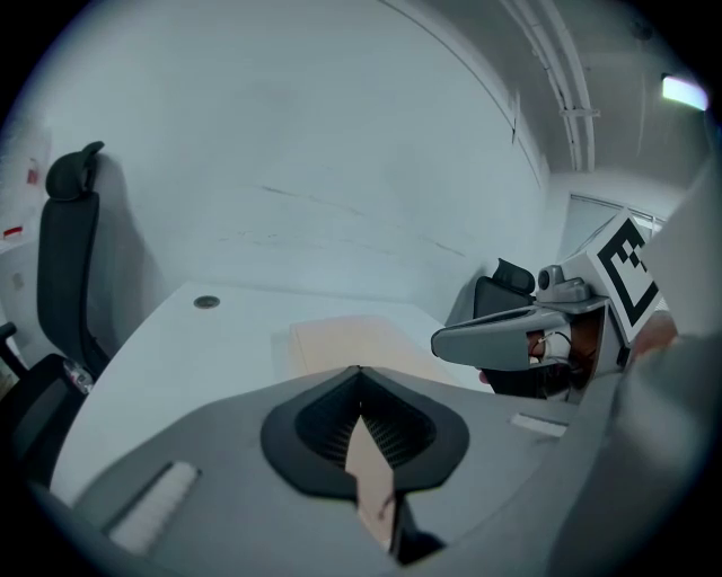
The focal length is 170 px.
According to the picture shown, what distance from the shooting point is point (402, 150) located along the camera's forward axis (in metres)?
0.531

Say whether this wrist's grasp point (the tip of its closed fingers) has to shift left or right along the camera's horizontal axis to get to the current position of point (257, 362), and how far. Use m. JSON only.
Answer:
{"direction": "left", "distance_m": 0.193}

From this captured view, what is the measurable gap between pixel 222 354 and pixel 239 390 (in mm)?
85

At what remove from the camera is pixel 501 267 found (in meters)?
0.895

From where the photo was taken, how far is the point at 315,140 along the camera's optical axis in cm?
41.7

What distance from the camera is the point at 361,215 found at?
56.8 cm

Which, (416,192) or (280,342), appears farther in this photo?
(416,192)

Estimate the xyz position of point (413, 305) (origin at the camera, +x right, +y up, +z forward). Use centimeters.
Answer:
(25.4, -10.4, 78.7)

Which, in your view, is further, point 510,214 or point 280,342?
point 510,214

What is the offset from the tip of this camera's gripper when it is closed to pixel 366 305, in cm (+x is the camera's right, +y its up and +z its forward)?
(1.4, -2.9, 53.0)

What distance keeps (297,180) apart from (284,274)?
29.7 centimetres

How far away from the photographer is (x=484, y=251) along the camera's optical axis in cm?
97.0

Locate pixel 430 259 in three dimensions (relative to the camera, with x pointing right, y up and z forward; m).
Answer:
(0.337, 0.118, 0.777)

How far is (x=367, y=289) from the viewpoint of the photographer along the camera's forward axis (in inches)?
27.03

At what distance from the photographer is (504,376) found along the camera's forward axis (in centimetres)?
9.8

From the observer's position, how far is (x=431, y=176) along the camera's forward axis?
2.030 ft

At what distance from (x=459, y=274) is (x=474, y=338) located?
96.3 cm

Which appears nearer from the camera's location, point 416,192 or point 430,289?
point 416,192

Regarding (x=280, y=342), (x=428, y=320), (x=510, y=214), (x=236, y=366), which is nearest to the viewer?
(x=236, y=366)

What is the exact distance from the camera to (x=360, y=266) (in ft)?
2.097

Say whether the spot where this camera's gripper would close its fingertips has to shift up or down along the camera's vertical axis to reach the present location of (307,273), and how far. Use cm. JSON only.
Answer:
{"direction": "up", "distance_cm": 9.1}

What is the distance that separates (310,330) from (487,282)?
106.5 cm

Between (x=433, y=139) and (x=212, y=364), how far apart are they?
39.24 inches

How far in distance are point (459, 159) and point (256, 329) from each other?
41.25 inches

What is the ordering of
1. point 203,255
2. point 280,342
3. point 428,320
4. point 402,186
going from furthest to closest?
1. point 428,320
2. point 402,186
3. point 203,255
4. point 280,342

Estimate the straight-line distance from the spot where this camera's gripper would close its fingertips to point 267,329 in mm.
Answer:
334

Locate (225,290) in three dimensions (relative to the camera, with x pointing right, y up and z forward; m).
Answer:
(-0.403, -0.018, 0.430)
